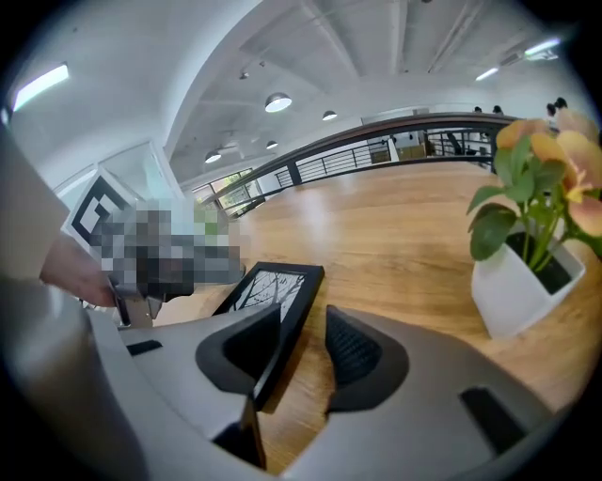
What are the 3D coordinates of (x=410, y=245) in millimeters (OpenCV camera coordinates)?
(137, 11, 156)

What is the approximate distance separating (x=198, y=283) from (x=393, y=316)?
0.188 metres

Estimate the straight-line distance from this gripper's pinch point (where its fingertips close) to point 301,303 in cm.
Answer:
3.2

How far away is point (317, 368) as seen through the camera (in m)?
0.086

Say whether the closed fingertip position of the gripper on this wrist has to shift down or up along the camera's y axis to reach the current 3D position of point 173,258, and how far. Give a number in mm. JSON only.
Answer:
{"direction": "up", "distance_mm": 33}

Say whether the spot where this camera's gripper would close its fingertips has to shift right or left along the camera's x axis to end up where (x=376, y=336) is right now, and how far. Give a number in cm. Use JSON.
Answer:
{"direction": "right", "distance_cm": 4.5}

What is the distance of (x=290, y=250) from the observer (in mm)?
244

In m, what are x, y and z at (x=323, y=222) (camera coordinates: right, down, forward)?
(0.042, -0.031, 0.295)

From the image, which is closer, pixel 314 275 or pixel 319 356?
pixel 319 356

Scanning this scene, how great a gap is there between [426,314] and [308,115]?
6149mm

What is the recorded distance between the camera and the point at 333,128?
183.62 inches

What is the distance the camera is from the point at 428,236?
15.6 centimetres

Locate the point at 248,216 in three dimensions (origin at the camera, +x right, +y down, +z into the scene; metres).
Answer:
(-0.234, -0.088, 0.586)

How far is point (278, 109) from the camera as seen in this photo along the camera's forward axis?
2.153 meters

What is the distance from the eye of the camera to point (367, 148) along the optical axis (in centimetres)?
465.5

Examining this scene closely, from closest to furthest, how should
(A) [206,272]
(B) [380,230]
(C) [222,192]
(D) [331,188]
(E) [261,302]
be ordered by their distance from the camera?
(A) [206,272] → (E) [261,302] → (B) [380,230] → (D) [331,188] → (C) [222,192]

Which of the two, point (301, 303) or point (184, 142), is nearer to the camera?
point (301, 303)

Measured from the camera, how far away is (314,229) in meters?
0.278

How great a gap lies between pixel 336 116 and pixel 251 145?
325.9 cm

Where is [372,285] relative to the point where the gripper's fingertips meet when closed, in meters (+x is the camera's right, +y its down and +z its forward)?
(0.079, -0.003, 0.028)

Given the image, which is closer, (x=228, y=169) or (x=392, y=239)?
(x=392, y=239)

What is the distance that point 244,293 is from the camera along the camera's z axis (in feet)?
0.567

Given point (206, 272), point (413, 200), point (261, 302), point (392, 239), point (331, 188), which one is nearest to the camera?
point (206, 272)

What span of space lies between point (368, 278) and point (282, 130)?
21.500 feet

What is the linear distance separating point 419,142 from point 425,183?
20.093ft

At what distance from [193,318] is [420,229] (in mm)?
363

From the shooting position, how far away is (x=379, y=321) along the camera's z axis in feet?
0.242
